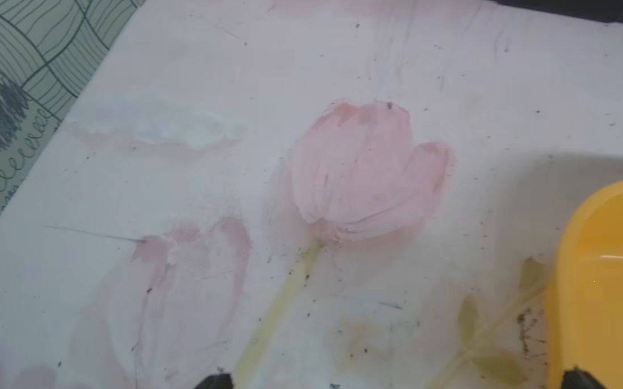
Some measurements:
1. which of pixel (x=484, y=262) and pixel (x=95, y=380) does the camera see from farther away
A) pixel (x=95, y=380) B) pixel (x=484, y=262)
A
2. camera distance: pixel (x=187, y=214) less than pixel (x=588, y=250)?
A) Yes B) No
B
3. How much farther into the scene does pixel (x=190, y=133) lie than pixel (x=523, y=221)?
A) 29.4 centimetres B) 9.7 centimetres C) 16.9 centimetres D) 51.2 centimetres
B
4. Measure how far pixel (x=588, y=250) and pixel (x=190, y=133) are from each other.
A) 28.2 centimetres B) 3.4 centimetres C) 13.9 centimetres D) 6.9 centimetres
A
